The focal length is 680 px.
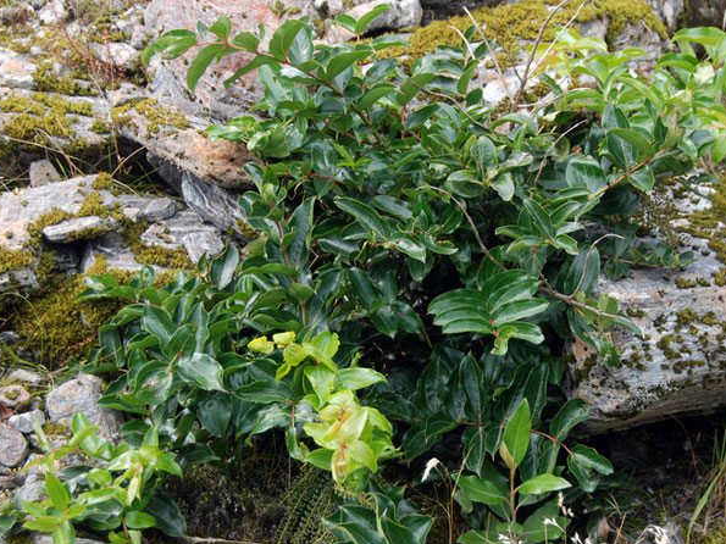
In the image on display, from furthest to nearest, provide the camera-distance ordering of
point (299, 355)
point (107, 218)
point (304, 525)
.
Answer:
point (107, 218)
point (304, 525)
point (299, 355)

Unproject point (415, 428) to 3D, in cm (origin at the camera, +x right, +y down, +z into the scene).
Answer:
(22, 64, 275)

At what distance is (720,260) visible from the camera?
3.03 m

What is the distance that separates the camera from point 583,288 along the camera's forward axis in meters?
2.69

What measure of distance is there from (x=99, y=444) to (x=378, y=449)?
43.5 inches

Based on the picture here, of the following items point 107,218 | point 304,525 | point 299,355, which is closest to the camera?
point 299,355

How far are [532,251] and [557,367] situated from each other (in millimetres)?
537

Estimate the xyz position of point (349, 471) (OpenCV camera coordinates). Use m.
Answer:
(-0.04, 0.58, 1.98)

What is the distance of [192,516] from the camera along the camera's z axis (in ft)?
9.19

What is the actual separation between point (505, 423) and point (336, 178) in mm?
1232

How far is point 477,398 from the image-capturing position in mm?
2697

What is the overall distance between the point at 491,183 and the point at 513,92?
4.23 ft

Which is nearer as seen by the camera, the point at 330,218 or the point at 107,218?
the point at 330,218

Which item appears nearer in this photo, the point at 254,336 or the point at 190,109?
the point at 254,336

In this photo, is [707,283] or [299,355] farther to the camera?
[707,283]

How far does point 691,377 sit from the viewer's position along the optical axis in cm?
274

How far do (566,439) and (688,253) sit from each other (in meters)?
1.01

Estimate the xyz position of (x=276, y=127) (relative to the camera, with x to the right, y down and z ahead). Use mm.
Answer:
(-371, -629, 3069)

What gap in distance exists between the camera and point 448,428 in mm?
2689

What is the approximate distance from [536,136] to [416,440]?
4.75 ft

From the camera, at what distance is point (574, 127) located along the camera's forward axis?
298 cm

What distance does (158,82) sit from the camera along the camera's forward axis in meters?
4.64

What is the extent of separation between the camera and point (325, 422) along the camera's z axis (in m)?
2.07
